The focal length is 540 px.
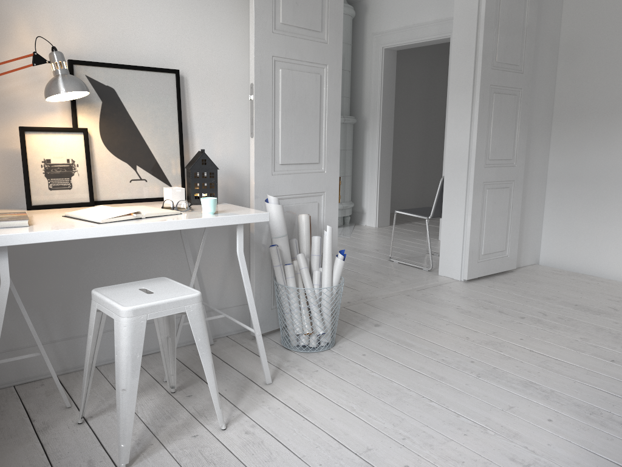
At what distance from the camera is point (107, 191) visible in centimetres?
240

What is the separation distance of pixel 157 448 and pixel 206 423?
0.73 ft

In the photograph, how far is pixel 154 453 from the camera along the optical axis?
1.86m

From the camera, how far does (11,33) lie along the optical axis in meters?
2.16

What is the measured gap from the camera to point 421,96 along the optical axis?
26.3ft

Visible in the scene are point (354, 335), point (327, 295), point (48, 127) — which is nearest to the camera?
point (48, 127)

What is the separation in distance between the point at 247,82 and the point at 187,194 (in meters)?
0.74

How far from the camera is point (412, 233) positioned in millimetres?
6300

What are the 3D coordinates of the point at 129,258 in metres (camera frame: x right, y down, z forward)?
(-0.87, 0.13, 2.59)

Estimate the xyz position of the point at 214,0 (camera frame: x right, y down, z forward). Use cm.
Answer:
(-48, -114, 266)

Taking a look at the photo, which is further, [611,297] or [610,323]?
[611,297]

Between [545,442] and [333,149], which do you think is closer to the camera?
[545,442]

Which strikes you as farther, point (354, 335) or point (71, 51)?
point (354, 335)

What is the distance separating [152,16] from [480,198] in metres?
2.69

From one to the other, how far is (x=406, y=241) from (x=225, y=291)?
129 inches

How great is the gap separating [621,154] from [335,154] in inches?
100

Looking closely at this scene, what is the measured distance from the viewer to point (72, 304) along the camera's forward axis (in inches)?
96.8

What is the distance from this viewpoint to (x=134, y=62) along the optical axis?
2.47 metres

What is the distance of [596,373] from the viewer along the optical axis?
2578 mm

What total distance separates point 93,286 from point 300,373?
105 centimetres

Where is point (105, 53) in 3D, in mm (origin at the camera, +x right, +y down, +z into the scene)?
(-909, -787, 2388)

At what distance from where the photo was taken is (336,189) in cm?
323

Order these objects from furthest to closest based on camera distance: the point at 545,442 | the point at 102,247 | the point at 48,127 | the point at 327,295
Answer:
the point at 327,295 > the point at 102,247 > the point at 48,127 > the point at 545,442
